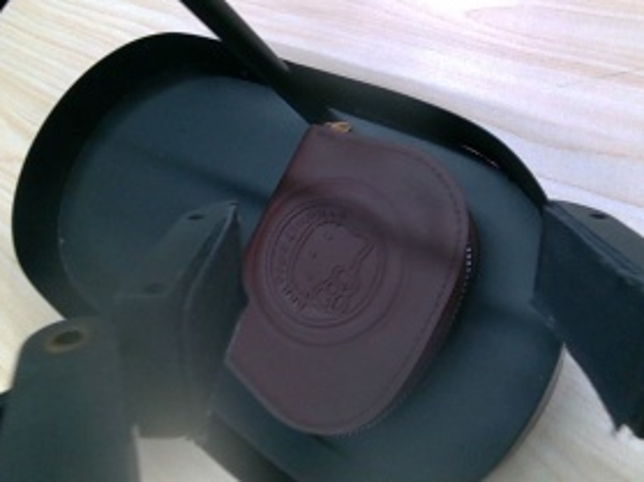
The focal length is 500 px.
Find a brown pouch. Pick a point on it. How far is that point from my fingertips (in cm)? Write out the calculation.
Where the fingertips would meet: at (385, 234), depth ≈ 11.2 cm
Brown pouch: at (358, 257), depth ≈ 17.7 cm
Forward = object depth − fingertip depth = 17.7 − 11.2 = 6.5 cm
Right of the fingertips ≈ -0.4 cm
Down from the fingertips ≈ 1.2 cm
Straight-line distance = √(forward² + right² + down²) = √(6.5² + (-0.4)² + 1.2²) = 6.6 cm
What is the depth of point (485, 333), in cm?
18.2
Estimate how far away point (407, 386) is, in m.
0.164
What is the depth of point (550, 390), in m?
0.169
